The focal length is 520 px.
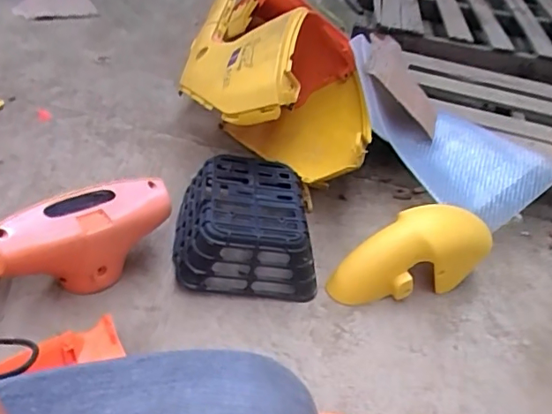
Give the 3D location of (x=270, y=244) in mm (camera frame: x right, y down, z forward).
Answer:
(-10, 67, 924)

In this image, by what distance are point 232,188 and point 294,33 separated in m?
0.313

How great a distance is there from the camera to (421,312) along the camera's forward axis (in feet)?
3.218

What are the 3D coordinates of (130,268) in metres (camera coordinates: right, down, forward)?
(-0.276, 0.117, 0.982)

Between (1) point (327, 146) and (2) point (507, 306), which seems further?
(1) point (327, 146)

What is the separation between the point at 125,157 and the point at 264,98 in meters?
0.511

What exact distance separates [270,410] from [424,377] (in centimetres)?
66.9

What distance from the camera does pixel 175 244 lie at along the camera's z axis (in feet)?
3.435

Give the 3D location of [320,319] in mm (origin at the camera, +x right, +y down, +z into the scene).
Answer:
(80, 204, 946)

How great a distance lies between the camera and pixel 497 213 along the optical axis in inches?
45.79

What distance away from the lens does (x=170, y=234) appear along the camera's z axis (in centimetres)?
107.0

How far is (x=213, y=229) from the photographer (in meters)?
0.918

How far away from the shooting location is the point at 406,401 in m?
0.836

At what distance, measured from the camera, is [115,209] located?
0.916m

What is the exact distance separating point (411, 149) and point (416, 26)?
73.8 cm

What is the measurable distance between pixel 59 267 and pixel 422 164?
0.817 m

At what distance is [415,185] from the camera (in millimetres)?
1271

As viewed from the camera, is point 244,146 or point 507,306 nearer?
point 507,306

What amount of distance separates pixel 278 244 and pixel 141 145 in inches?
22.47

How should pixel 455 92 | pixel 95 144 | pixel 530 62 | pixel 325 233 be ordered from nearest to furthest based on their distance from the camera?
pixel 325 233 → pixel 95 144 → pixel 455 92 → pixel 530 62

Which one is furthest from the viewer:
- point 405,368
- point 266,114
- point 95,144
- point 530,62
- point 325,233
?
point 530,62

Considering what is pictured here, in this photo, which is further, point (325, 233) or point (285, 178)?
point (325, 233)

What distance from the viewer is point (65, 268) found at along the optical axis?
87.2 centimetres
